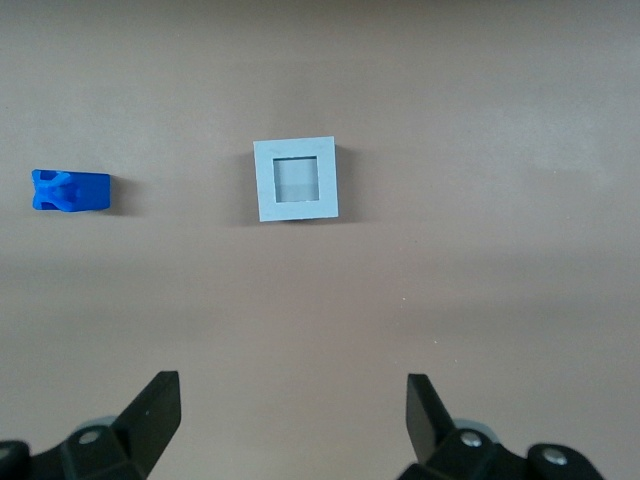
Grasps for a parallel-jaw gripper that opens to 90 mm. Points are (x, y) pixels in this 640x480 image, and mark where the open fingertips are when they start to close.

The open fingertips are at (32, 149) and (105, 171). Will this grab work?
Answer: No

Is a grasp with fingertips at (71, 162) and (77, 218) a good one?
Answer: Yes

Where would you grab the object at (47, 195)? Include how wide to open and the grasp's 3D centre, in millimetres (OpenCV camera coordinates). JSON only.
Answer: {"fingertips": [[58, 157], [65, 223]], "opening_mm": 79, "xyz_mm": [-314, -59, 456]}

